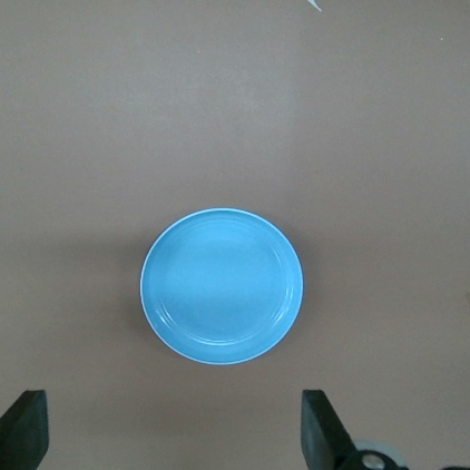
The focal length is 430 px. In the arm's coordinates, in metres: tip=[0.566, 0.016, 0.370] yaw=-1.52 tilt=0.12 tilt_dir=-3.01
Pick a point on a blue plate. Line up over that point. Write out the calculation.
Blue plate: at (223, 276)
Spot straight below the gripper: (191, 226)
Offset right in the image ≈ 0.038 m
Offset up in the image ≈ -0.065 m
Image right, in the arm's axes = (cos(yaw), sin(yaw)) = (cos(-1.52), sin(-1.52)) = (0.051, -0.999)
Image up, in the arm's axes = (-sin(yaw), cos(yaw)) = (0.999, 0.051)
Move = offset right · image right + offset up · image up = 0.038 · (0.051, -0.999) + (-0.065) · (0.999, 0.051) = (-0.063, -0.041) m
Goal = tip + move = (0.566, 0.016) + (-0.063, -0.041) = (0.503, -0.025) m
Length of the move = √((-0.063)² + (-0.041)²) = 0.075 m
Lined up before moving (within 0.02 m)? 0.075 ≥ 0.02, so no
